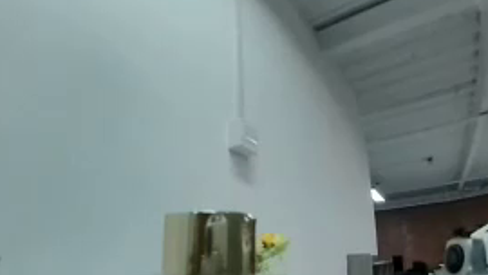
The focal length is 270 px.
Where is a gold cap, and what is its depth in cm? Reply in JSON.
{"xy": [205, 245], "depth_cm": 7.7}
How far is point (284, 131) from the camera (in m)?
1.011
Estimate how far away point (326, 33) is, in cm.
180.7
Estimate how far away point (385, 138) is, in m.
3.380
